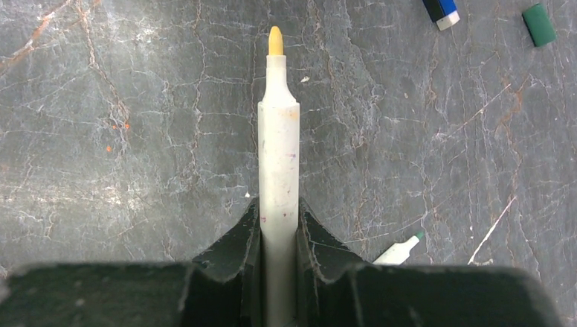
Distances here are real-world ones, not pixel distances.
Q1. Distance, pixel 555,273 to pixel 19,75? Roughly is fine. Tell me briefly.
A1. Close to 40 cm.

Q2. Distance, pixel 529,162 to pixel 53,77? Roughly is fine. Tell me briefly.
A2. Close to 33 cm.

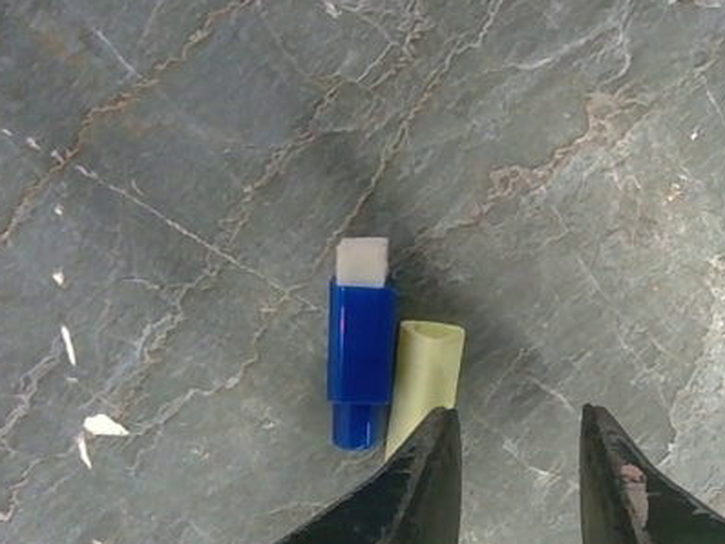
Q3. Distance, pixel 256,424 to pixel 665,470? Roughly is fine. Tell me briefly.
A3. Close to 9 cm.

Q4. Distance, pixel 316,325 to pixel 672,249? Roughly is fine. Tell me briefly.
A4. Close to 7 cm.

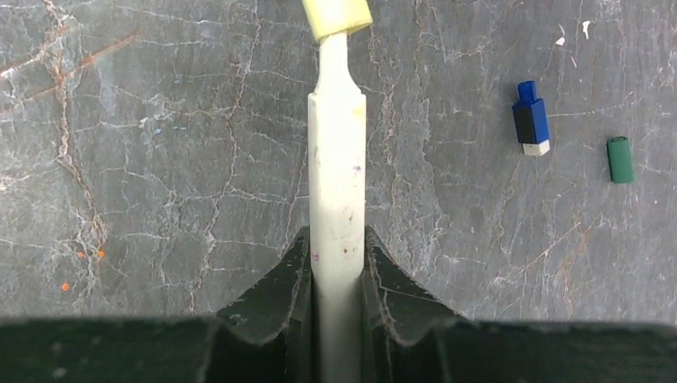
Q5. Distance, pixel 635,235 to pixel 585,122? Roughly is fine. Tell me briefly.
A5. Close to 11 cm.

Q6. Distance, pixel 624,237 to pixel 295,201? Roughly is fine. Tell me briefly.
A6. Close to 26 cm.

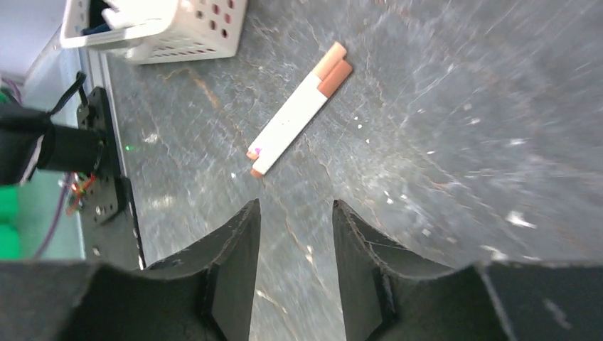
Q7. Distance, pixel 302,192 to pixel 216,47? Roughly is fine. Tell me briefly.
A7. Close to 16 cm.

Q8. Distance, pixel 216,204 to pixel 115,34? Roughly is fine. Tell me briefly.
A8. Close to 18 cm.

